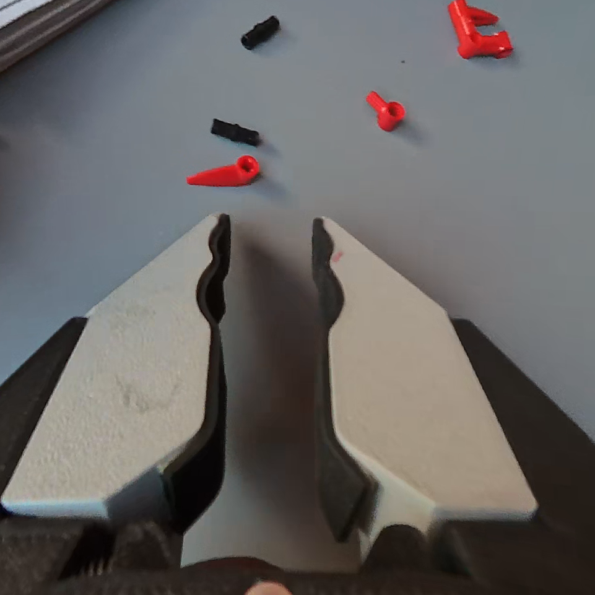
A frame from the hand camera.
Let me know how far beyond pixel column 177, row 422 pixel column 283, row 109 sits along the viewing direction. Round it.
10 cm
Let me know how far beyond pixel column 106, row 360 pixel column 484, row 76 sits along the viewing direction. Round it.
12 cm
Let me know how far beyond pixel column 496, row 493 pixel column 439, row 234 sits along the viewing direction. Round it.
12 cm
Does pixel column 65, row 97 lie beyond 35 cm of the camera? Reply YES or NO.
NO
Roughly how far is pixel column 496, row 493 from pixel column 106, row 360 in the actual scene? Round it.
6 cm
